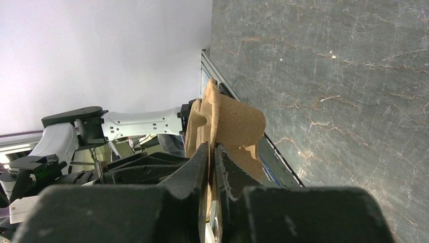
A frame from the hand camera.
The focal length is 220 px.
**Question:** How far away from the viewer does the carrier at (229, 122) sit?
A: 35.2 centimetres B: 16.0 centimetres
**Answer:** B

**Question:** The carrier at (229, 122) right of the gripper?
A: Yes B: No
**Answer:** A

